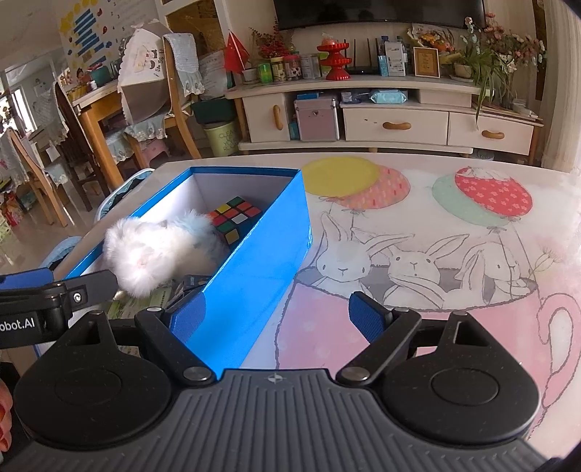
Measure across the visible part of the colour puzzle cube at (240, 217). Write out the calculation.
Physical size ≈ 5.0 cm
Edge pixels: (219, 232), (256, 207)
Size in pixels = sqrt((256 - 219)^2 + (232 - 207)^2) = 45 px
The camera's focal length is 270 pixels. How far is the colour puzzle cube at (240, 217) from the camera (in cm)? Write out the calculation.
Distance from the camera = focal length * physical size / size in pixels = 270 * 5.0 / 45 = 30.0 cm
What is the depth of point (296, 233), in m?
0.27
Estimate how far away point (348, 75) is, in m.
1.15
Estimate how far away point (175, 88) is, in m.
1.28
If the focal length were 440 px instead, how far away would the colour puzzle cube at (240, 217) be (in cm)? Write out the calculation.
Distance from the camera = focal length * physical size / size in pixels = 440 * 5.0 / 45 = 48.9 cm
